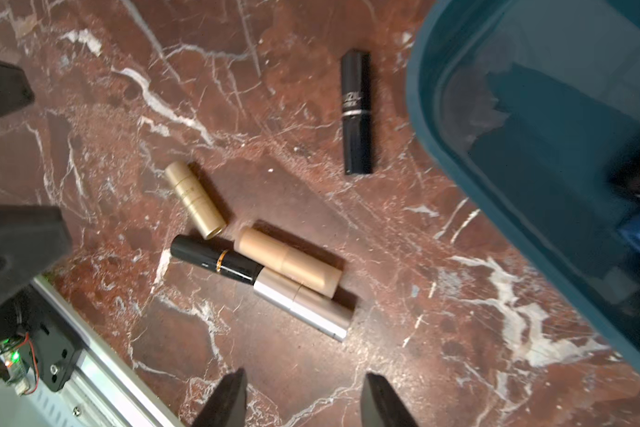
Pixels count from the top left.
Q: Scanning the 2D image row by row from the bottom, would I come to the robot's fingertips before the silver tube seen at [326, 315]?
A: yes
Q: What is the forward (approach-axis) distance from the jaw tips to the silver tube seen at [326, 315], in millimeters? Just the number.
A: 104
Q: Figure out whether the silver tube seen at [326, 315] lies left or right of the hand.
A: right
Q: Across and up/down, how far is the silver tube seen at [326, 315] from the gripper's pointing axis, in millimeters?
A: right 16 / down 74
